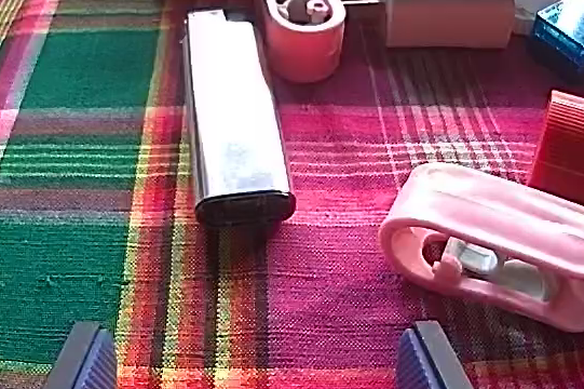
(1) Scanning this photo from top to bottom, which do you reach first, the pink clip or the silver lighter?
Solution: the silver lighter
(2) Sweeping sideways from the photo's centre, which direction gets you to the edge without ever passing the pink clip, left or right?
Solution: left
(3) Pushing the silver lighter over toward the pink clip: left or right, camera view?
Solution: right
